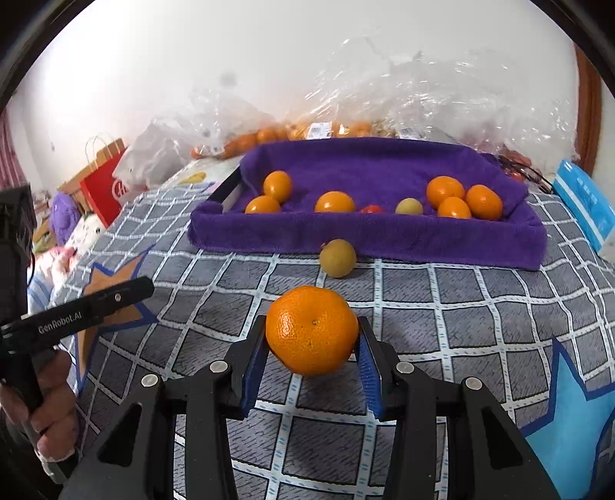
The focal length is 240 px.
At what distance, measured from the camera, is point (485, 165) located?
223 mm

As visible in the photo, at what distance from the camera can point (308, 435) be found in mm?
95

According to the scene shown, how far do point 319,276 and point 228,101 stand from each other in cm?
36.5

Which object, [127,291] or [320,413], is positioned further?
[127,291]

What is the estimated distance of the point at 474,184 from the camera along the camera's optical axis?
23.7cm

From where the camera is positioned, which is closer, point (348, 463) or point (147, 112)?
point (348, 463)

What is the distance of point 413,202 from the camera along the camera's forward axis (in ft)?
0.624

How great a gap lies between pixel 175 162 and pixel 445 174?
62.0 cm

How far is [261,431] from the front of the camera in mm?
98

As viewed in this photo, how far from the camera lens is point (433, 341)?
0.407 ft

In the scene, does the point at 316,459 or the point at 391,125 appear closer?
the point at 316,459

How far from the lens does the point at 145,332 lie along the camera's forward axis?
0.148 m

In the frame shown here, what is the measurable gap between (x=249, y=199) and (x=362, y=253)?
0.153 meters

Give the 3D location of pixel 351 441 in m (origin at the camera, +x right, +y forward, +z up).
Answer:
(0.019, 0.089, -0.087)

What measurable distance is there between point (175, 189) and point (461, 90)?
487 mm

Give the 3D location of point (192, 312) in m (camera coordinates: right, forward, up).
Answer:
(-0.091, 0.161, -0.038)

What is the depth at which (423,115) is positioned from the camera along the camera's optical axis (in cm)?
29.1

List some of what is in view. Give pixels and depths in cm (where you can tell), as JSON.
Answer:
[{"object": "blue-and-white packet", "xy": [584, 200]}, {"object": "round orange mandarin", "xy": [312, 330], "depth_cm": 9.6}, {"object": "purple towel-lined tray", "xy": [365, 235], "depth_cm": 16.9}]
